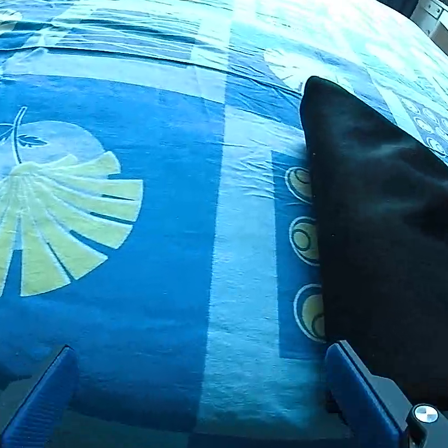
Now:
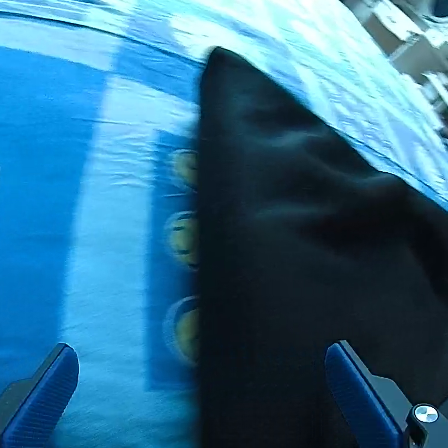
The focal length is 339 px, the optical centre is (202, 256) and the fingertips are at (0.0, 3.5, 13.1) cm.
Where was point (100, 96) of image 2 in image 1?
[220, 124]
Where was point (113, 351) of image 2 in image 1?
[252, 324]
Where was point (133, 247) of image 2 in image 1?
[265, 244]
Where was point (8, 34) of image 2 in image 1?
[128, 72]
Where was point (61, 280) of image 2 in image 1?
[208, 268]
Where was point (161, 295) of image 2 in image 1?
[289, 281]
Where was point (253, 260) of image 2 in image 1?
[363, 249]
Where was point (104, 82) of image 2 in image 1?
[221, 112]
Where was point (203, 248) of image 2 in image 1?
[321, 243]
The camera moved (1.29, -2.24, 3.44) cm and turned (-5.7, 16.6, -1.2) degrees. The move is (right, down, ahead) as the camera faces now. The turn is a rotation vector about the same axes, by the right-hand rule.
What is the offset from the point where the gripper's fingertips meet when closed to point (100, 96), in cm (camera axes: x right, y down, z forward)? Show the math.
Match in image 1: (220, 124)
Lens distortion: too large to triangulate
Estimated depth ≈ 19.4 cm
Right of the camera ≈ -6.5 cm
Down from the camera ≈ -10.3 cm
Offset = (right, down, depth) - fingertips = (-6.5, -10.3, 19.4) - (0.0, 3.5, 13.1) = (-6.5, -13.8, 6.3) cm
Would closing now pinch that exact spot? no
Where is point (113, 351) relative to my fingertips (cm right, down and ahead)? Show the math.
Match in image 1: (252, 324)
Lens distortion: small
Corrected for the turn = (252, 324) rotated by (5.7, -16.6, 1.2) degrees = (152, 289)
Shift in y = 289 - 351 = -62 px
Pixels from centre = 289 - 256 = 33 px
Depth = (focal length * move down - pixels from centre * move ahead) / shift = (339 * (-2.24) - 33 * 3.44) / (-62) = (-759.36 - 113.52) / (-62) = -872.88 / (-62) = 14.1 cm
Right of the camera ≈ -3.9 cm
Down from the camera ≈ 4.1 cm
Offset = (right, down, depth) - fingertips = (-3.9, 4.1, 14.1) - (0.0, 3.5, 13.1) = (-3.9, 0.6, 1.0) cm
Would closing now pinch that exact spot? maybe
